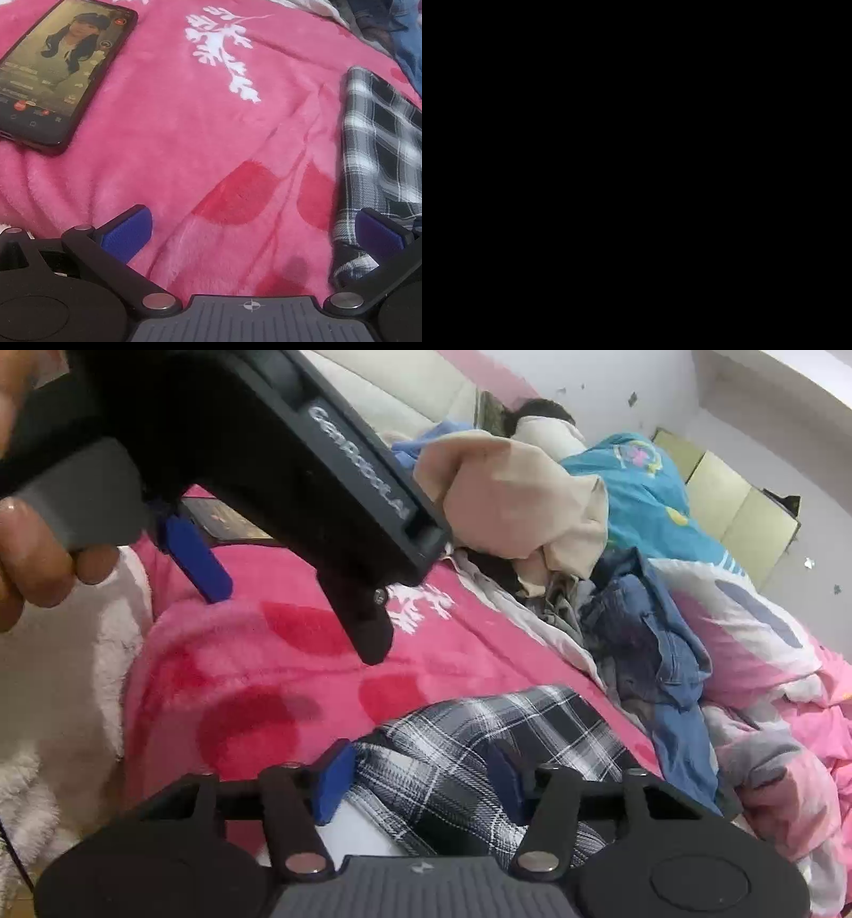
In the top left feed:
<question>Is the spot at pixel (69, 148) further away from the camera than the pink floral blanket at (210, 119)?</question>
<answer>no</answer>
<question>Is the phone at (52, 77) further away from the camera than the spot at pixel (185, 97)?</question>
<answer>no</answer>
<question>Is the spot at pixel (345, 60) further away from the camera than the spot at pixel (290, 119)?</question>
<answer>yes</answer>
